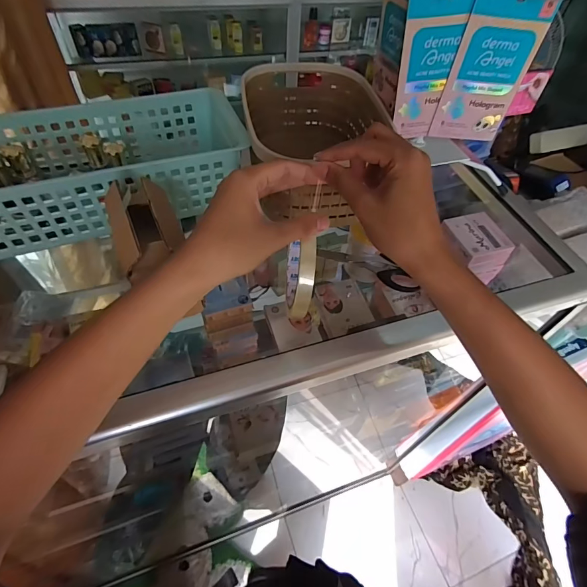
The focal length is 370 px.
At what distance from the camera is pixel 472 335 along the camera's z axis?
0.897ft

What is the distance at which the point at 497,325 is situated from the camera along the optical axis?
0.865 feet

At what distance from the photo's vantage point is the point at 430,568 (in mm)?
1091

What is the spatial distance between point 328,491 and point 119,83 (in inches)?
70.08

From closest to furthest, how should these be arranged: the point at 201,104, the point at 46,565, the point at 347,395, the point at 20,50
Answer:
the point at 201,104 < the point at 46,565 < the point at 20,50 < the point at 347,395

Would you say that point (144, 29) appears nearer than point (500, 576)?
No

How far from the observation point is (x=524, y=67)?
14.35 inches

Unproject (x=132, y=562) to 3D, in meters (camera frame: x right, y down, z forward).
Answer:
(-0.390, 0.656, 0.939)

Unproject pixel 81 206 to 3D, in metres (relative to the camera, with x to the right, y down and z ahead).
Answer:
(-0.210, -0.087, 0.380)

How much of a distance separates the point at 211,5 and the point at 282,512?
68.77 inches

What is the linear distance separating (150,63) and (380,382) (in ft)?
5.16

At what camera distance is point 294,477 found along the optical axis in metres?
1.17

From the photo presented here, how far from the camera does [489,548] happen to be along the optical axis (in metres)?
1.13

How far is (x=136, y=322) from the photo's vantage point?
24.3 cm

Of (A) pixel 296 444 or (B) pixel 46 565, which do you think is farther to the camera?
(A) pixel 296 444

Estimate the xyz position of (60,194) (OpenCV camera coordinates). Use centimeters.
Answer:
(-22.0, -9.3, 36.0)

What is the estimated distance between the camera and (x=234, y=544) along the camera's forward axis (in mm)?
1083

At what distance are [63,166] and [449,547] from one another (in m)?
1.35

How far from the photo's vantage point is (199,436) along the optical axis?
460 mm

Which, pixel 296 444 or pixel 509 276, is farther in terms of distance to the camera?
pixel 296 444

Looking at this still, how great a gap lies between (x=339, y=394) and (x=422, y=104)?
1.09 metres

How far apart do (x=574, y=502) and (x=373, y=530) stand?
1061 millimetres

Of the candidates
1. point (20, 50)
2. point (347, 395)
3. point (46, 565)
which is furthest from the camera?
point (347, 395)
